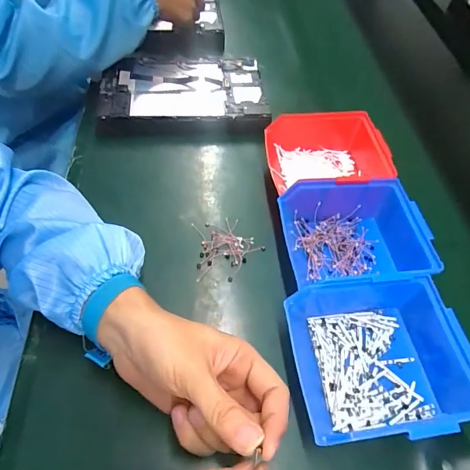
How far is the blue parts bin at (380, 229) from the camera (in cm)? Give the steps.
Edge pixels: (284, 235), (432, 235)
Physical size: about 16.0 cm
Size in the image = 432 - 284 = 148 px
Focal length: about 360 px
Depth = focal length * physical size / size in the image = 360 * 16.0 / 148 = 38.9 cm
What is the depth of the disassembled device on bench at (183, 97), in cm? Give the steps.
Edge pixels: (97, 97), (266, 99)
Physical size: about 25.9 cm
Size in the image = sqrt((266 - 97)^2 + (99 - 97)^2) = 169 px
Depth = focal length * physical size / size in the image = 360 * 25.9 / 169 = 55.2 cm
